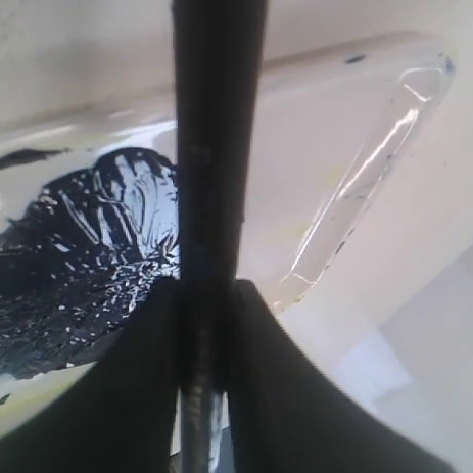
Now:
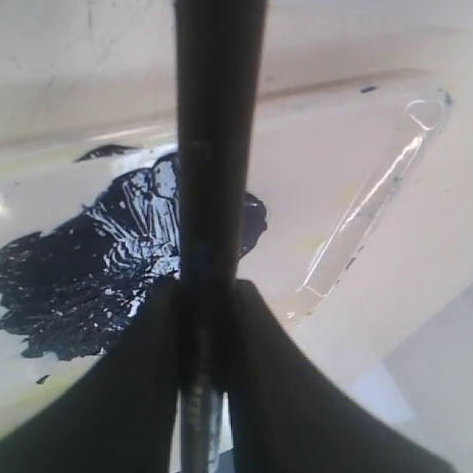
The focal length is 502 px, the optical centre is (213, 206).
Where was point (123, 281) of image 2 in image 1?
[77, 294]
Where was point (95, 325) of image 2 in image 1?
[53, 342]
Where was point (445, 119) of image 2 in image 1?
[446, 87]
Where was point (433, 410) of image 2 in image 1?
[428, 375]
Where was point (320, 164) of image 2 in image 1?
[301, 148]
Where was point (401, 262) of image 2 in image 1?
[395, 239]
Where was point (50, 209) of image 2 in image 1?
out of view
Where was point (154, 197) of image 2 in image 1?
[101, 201]
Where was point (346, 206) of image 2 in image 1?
[333, 190]
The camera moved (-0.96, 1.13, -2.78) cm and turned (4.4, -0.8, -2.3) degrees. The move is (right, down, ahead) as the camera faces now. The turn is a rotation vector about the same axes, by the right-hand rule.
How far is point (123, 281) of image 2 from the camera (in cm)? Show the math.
In image 1: (77, 294)
Lens distortion: small
With the camera's turn undone = (77, 294) rotated by (-4.4, 0.8, 2.3) degrees = (78, 328)
Disparity in y = 328 - 281 = 47 px
Pixels from centre = 328 - 206 = 122 px
Depth = (focal length · move down - pixels from centre · move ahead) / disparity = (502 · 1.13 - 122 · (-2.78)) / 47 = (567.26 - (-339.16)) / 47 = 906.42 / 47 = 19.3 cm
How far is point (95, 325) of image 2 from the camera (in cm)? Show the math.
In image 1: (53, 342)
Lens distortion: small
With the camera's turn undone = (53, 342) rotated by (-4.4, 0.8, 2.3) degrees = (51, 377)
Disparity in y = 377 - 325 = 52 px
Pixels from centre = 377 - 206 = 171 px
Depth = (focal length · move down - pixels from centre · move ahead) / disparity = (502 · 1.13 - 171 · (-2.78)) / 52 = (567.26 - (-475.38)) / 52 = 1042.64 / 52 = 20.1 cm
